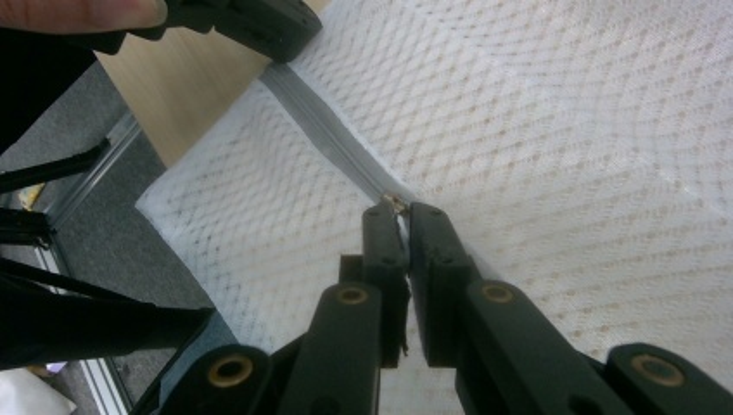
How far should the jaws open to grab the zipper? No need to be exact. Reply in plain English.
16 mm wide.
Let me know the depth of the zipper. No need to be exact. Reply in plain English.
Roughly 170 mm from the viewpoint.
